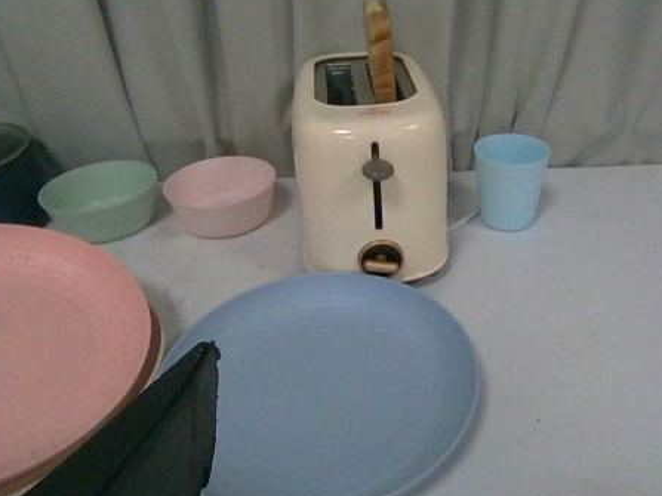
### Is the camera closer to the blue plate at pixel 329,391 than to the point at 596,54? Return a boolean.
True

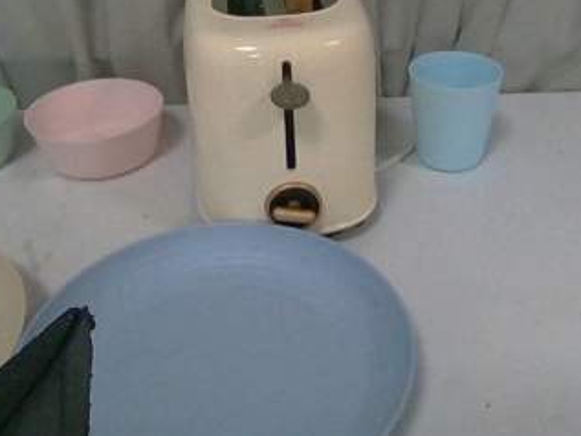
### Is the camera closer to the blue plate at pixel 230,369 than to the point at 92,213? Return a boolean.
True

